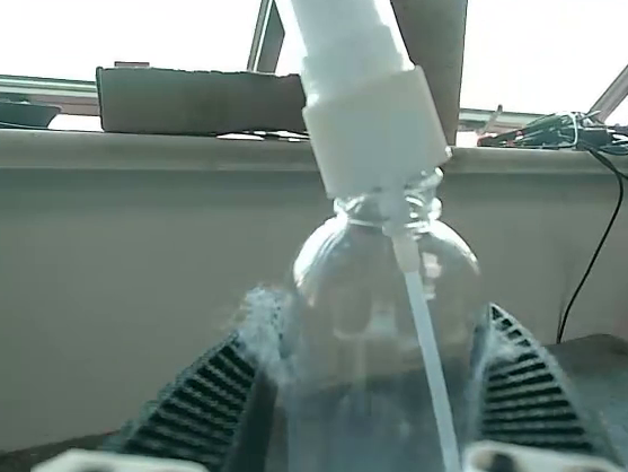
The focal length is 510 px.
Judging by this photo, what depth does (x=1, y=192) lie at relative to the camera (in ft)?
1.283

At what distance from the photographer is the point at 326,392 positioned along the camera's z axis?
0.101 meters

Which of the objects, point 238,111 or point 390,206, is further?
point 238,111

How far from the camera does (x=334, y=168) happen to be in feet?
0.305

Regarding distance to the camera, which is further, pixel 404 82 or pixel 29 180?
pixel 29 180

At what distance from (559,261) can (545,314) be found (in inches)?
2.67

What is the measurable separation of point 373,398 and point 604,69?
1033 mm

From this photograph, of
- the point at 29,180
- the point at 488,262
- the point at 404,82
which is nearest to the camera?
the point at 404,82

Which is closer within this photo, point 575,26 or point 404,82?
point 404,82

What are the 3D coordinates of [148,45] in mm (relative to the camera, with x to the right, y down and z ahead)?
(-230, -264, 711)

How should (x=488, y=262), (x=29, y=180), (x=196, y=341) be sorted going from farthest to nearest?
(x=488, y=262) → (x=196, y=341) → (x=29, y=180)

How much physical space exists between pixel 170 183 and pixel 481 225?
0.344 metres

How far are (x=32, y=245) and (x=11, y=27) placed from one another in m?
0.398

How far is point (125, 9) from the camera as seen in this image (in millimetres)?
690

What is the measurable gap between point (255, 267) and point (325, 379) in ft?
1.271

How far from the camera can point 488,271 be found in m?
0.588

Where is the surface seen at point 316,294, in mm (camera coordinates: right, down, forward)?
(0, 11, 98)

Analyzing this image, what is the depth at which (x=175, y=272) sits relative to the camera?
454 millimetres

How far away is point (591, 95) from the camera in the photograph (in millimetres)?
947

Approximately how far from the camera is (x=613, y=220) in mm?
651

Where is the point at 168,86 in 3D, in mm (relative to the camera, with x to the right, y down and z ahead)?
(-119, -122, 418)

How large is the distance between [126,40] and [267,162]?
1.244ft

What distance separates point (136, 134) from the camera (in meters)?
0.416
